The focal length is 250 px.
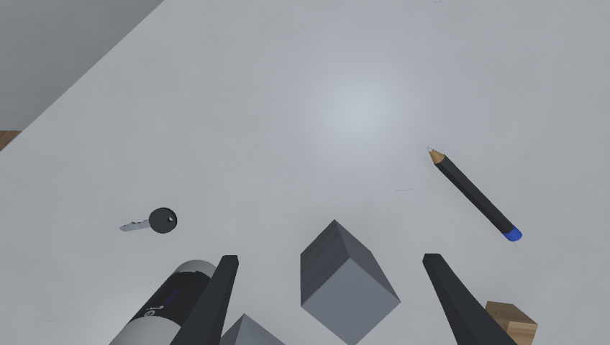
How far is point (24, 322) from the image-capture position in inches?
8.29

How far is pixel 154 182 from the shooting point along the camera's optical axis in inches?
7.64

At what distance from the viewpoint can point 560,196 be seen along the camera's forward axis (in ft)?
0.667

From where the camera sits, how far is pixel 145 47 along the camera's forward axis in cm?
17.8

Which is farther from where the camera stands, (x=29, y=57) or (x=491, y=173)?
(x=29, y=57)

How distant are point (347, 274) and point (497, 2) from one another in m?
0.216

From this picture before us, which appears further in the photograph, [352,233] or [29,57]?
[29,57]

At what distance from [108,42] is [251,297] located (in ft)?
2.119

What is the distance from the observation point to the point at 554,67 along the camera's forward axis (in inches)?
7.35

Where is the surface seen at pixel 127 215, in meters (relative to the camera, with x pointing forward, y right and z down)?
(0.198, -0.141, 0.035)

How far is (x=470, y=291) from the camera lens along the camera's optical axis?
0.215m

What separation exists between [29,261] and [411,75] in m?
0.337

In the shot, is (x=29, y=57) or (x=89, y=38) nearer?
(x=29, y=57)

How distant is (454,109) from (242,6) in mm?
173

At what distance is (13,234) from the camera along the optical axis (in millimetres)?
198

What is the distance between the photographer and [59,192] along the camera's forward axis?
7.62 inches

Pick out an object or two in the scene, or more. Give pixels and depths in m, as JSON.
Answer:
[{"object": "key", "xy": [155, 221], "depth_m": 0.196}, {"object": "block", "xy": [344, 284], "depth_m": 0.142}, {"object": "bottle", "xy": [167, 306], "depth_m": 0.151}, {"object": "cube", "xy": [513, 322], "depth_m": 0.194}, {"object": "pencil", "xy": [475, 195], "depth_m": 0.191}]

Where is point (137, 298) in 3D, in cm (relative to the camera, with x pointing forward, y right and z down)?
(20.9, -14.1, 10.6)
